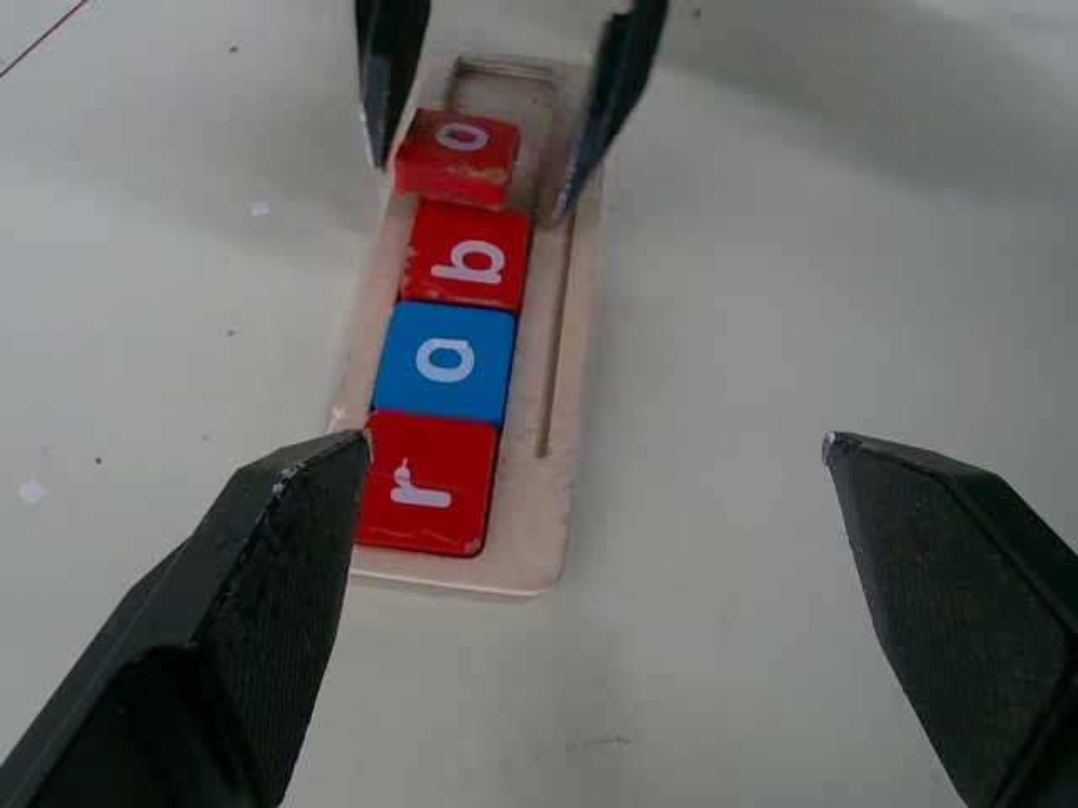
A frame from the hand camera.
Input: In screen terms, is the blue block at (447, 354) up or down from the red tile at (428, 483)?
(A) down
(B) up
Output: (B)
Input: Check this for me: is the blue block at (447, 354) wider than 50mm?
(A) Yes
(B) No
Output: (B)
